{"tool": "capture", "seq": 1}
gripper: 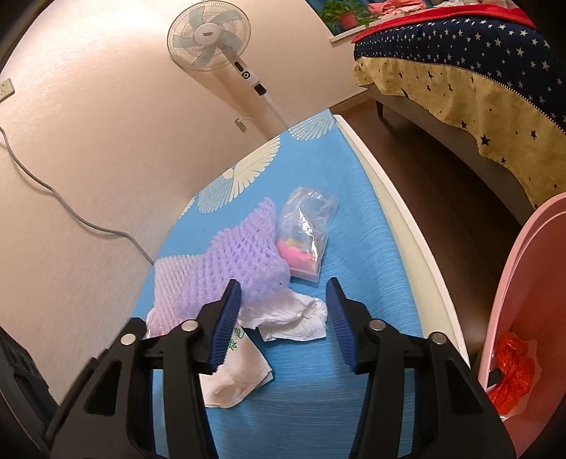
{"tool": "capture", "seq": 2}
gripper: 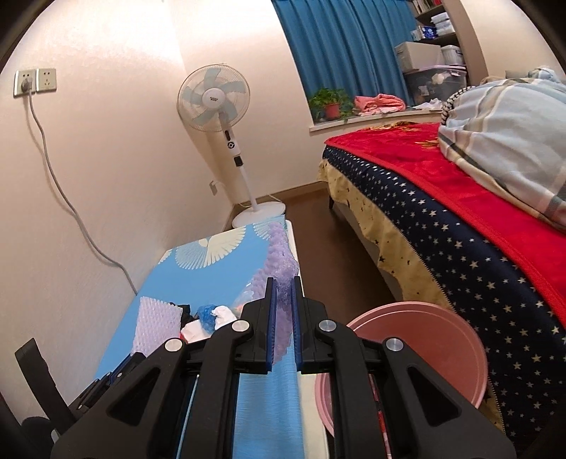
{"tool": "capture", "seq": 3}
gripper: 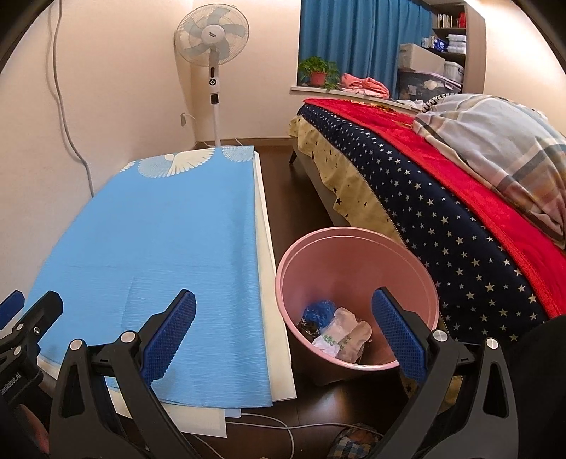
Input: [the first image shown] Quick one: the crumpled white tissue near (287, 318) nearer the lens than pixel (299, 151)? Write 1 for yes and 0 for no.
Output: 1
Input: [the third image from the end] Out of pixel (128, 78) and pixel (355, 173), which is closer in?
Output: Pixel (355, 173)
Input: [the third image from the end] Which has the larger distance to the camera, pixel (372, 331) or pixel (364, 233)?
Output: Pixel (364, 233)
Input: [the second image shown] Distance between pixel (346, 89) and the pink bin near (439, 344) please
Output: Around 2.281 m
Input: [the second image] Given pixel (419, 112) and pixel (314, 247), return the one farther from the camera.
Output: Pixel (419, 112)
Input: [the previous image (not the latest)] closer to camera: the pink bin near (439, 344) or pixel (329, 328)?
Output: Pixel (329, 328)
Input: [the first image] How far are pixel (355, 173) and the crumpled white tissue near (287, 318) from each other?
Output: Around 0.152 m
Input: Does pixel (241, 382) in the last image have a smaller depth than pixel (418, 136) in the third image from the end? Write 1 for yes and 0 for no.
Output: 1
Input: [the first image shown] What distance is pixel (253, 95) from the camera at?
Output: Around 1.199 m
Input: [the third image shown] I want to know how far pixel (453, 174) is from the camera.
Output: Around 0.281 m
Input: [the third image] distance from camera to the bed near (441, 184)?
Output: Around 0.273 m
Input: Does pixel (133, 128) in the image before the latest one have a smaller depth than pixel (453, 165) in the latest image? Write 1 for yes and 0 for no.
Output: 0
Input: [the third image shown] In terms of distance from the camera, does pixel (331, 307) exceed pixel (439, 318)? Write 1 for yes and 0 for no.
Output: 1
